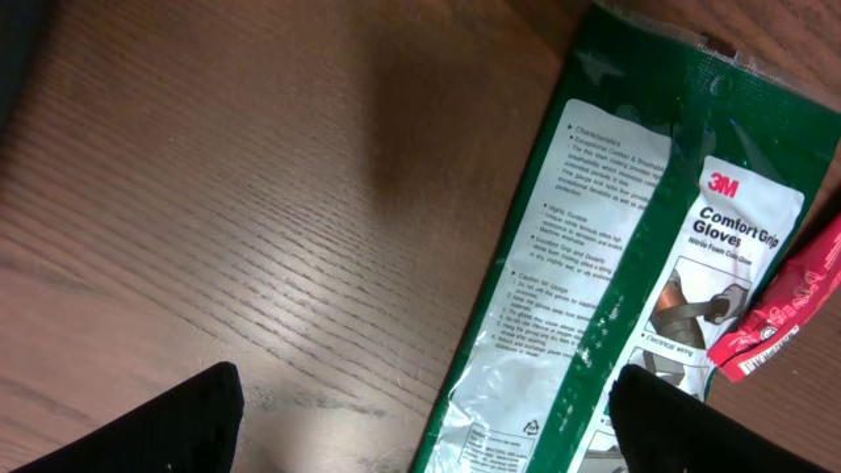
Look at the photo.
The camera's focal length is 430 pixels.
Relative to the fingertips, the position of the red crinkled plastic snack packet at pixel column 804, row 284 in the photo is higher.
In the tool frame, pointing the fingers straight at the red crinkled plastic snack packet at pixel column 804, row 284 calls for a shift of 18.2 centimetres right and 3.7 centimetres down.
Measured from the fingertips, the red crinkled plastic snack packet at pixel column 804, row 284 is 21.2 centimetres away.
